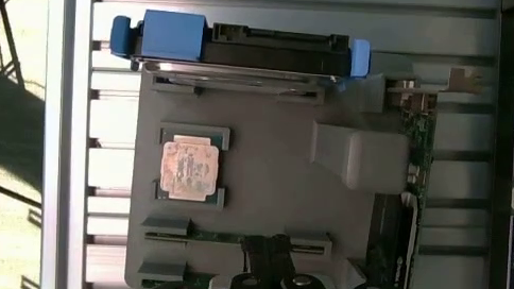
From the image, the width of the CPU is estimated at 1.8 in.
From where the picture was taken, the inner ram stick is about 12.7 in away.
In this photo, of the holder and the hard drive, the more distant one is the holder.
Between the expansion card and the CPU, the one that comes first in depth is the expansion card.
